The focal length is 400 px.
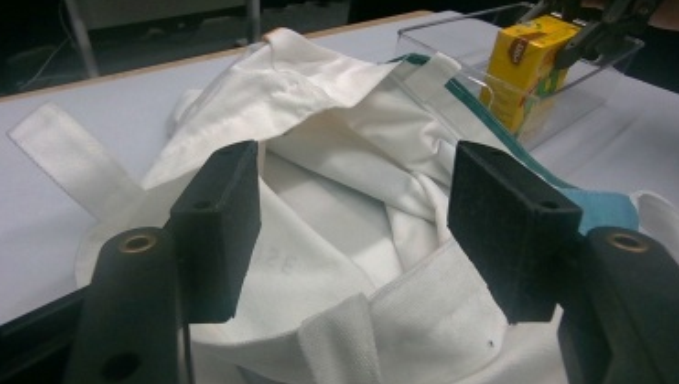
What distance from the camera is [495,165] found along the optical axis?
0.09 metres

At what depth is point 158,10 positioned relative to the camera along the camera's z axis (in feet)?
5.41

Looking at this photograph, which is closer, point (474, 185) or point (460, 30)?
point (474, 185)

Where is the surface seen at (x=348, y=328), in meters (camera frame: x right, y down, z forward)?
(0.003, 0.041, 0.121)

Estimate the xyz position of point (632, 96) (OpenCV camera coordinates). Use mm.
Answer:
(394, -130, 538)

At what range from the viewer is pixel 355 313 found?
12.4cm

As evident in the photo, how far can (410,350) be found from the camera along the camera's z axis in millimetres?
150

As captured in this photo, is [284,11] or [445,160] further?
[284,11]

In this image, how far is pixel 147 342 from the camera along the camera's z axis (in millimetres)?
52

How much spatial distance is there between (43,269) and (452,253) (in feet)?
0.80

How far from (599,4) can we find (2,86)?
1.93 metres

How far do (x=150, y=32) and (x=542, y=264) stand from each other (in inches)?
90.51

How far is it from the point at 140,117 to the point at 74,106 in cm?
6.7

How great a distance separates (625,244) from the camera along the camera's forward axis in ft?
0.23

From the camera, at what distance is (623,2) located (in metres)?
0.32

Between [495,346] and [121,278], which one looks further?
[495,346]

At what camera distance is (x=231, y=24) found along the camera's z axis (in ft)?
7.24

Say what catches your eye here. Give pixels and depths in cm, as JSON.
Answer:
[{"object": "white bag", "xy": [344, 202], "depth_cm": 31.3}, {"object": "yellow carton", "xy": [528, 61], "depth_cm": 32.0}]
